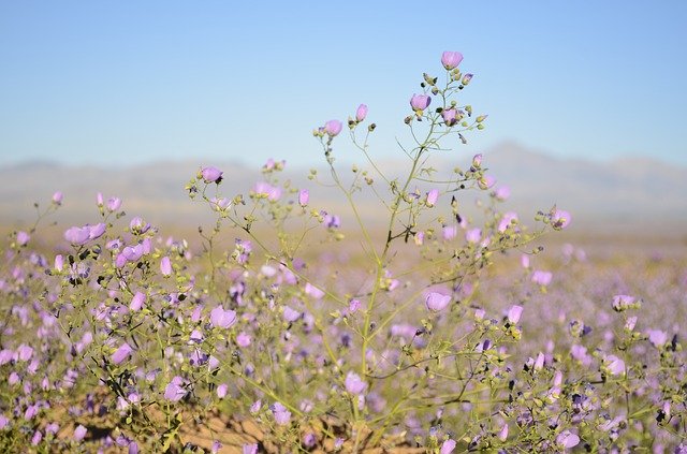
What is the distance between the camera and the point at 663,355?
3584mm

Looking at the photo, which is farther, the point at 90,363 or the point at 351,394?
the point at 90,363

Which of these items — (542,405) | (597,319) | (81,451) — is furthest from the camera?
(597,319)

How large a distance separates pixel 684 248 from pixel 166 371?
45085 millimetres

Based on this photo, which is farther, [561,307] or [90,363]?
[561,307]

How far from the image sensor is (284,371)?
4.27m

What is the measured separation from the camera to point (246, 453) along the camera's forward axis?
309 cm

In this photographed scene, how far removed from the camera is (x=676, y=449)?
343 centimetres

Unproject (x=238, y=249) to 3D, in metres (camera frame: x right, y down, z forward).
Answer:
(-0.56, 0.12, 3.48)

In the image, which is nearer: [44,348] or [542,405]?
[542,405]

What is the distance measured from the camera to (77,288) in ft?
10.4

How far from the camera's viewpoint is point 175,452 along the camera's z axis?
11.9 ft

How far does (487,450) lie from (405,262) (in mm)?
17640

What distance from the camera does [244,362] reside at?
4.75 m

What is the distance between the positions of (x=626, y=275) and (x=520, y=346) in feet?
31.5

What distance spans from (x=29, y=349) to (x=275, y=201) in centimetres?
177

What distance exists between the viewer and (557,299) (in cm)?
1079

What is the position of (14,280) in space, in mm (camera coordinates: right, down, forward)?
(-2480, 405, 4938)

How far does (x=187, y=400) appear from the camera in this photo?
431 centimetres

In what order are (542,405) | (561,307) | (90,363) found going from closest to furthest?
(542,405)
(90,363)
(561,307)

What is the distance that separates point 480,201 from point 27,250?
3757mm

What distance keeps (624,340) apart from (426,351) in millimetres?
1156

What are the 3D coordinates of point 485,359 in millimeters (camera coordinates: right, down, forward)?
(680, 631, 3129)
